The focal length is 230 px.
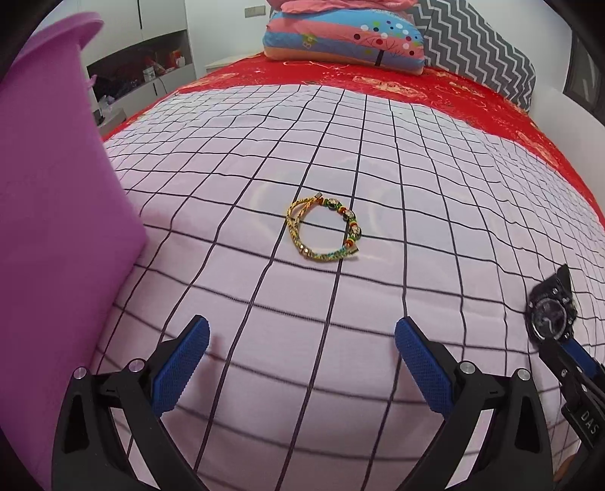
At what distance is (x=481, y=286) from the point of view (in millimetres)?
141

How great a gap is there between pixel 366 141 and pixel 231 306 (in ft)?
0.800

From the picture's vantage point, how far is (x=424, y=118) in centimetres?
33.2

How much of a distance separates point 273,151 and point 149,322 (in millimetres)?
205

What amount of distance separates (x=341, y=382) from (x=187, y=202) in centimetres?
18.8

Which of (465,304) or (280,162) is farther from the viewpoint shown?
(280,162)

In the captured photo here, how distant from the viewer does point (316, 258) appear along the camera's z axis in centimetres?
15.7

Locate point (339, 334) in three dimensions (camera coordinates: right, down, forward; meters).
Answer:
(0.021, 0.048, 0.128)

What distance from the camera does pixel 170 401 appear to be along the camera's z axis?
6.1 centimetres

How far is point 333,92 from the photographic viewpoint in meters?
0.370

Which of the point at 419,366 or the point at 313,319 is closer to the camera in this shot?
the point at 419,366

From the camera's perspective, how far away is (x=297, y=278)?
0.149 meters

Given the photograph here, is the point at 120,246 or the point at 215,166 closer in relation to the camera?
the point at 120,246

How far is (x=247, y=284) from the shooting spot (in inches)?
5.74

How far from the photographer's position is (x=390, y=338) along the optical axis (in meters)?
0.126

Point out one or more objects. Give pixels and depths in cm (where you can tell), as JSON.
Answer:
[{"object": "purple plastic bin", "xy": [52, 226]}, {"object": "grey zigzag pillow", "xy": [480, 49]}, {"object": "gold braided bracelet", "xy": [323, 230]}, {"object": "pink checked sheet", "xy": [340, 143], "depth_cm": 24.9}, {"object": "colourful pillow", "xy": [340, 34]}, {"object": "open shelf", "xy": [139, 68]}]

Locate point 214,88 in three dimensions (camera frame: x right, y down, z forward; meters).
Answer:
(-0.231, -0.428, 0.459)
